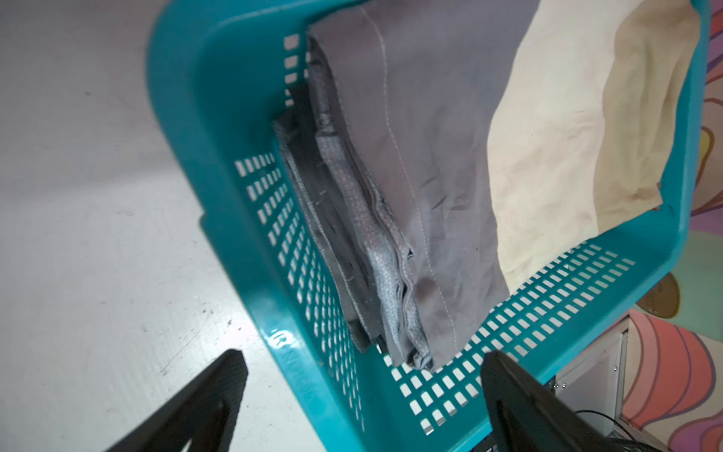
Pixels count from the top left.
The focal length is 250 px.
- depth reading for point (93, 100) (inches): 5.8
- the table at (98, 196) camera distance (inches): 6.1
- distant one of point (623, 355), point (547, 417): point (623, 355)
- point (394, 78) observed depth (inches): 4.1
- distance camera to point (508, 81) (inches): 5.3
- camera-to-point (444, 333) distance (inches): 6.4
